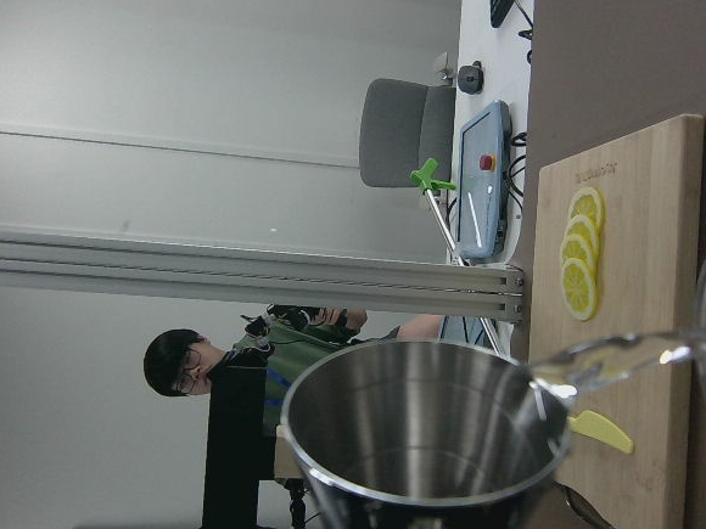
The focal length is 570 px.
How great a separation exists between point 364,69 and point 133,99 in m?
1.043

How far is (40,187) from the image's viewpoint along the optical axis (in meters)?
2.453

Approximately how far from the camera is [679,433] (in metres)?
0.398

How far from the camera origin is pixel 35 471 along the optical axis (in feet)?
7.878

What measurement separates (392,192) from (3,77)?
5.780ft

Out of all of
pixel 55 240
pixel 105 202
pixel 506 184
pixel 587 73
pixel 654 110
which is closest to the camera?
pixel 654 110

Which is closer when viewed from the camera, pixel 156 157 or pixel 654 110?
pixel 654 110

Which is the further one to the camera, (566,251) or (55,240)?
(55,240)

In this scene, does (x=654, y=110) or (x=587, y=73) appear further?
(x=587, y=73)

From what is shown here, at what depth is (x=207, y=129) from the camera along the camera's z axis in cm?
253.6

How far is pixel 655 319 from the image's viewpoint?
42.1 centimetres

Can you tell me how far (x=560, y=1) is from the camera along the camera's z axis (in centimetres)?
64.4

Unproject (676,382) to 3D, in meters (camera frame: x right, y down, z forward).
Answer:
(0.231, 0.084, 0.399)

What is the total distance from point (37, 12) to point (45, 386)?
1.617 meters

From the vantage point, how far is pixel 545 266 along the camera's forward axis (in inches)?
23.71

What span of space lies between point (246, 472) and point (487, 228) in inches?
29.40

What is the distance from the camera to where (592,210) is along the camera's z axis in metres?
0.510

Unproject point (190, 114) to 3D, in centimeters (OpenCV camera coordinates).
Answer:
(-72.2, -66.6, 253.2)

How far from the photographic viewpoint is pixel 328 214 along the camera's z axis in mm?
2583

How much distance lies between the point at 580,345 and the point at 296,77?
92.17 inches

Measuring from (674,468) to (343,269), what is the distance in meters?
0.383

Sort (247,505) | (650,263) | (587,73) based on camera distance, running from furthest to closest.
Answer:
(247,505) → (587,73) → (650,263)

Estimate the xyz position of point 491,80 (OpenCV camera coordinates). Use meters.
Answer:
(0.285, -0.380, 1.160)
